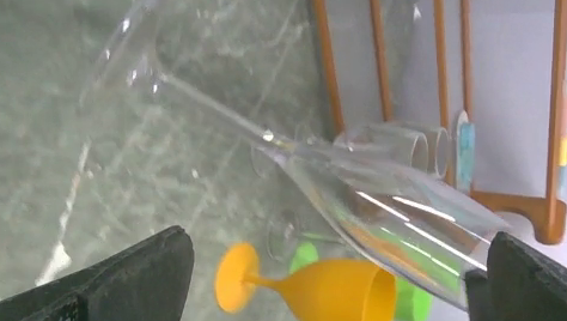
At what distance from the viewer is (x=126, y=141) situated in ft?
1.400

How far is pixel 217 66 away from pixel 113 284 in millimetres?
421

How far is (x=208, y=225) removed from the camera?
51.9 cm

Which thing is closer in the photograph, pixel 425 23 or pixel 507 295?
pixel 507 295

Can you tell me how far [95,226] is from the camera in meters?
0.409

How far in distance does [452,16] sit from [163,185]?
0.449 metres

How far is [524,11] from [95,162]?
32.88 inches

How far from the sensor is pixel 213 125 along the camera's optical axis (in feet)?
1.678

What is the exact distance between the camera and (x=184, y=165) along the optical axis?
1.591 feet

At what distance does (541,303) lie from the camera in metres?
0.095

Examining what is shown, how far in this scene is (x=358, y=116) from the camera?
30.33 inches

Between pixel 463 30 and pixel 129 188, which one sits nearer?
pixel 129 188

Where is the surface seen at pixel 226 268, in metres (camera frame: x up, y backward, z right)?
(-0.111, -0.543, -0.056)

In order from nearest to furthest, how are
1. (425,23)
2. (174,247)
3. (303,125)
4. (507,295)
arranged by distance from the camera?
(507,295)
(174,247)
(303,125)
(425,23)

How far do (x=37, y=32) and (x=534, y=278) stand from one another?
1.151ft

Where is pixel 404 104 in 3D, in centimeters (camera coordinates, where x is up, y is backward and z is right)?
(10.4, -94.9, 22.9)

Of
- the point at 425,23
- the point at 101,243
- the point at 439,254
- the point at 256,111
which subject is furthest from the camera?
the point at 425,23

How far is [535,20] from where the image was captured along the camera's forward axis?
0.911 meters

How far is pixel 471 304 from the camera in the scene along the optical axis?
0.795 feet

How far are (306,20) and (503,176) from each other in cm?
46.6

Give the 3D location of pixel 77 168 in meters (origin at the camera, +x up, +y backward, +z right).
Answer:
(-0.006, -0.393, -0.145)

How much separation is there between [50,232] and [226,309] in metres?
0.224

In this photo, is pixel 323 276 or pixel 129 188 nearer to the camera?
pixel 129 188
